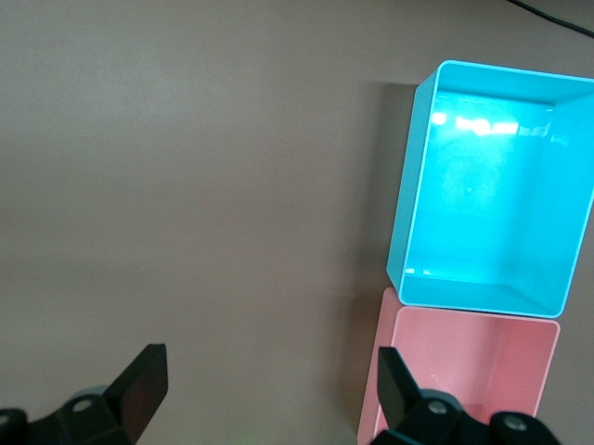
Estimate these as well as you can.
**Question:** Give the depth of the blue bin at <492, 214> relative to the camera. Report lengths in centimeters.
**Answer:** 58.3

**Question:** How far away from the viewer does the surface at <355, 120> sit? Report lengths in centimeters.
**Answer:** 54.7

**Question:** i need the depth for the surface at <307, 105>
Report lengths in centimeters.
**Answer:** 54.0

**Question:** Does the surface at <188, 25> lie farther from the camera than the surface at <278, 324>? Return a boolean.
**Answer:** False

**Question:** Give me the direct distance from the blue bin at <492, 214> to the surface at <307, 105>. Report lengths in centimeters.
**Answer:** 34.7

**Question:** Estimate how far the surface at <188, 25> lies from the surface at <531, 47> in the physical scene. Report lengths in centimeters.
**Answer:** 50.9

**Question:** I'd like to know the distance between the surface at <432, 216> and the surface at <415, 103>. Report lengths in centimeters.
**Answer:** 18.0

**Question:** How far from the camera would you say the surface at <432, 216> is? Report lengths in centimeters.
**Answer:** 58.1

